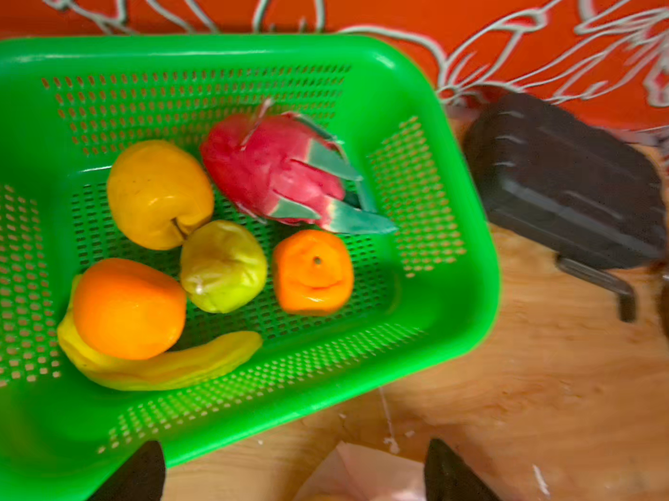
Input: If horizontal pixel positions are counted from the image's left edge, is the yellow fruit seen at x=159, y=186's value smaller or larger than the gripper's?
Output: smaller
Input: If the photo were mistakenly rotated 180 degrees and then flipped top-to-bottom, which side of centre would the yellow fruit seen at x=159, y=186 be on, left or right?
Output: right
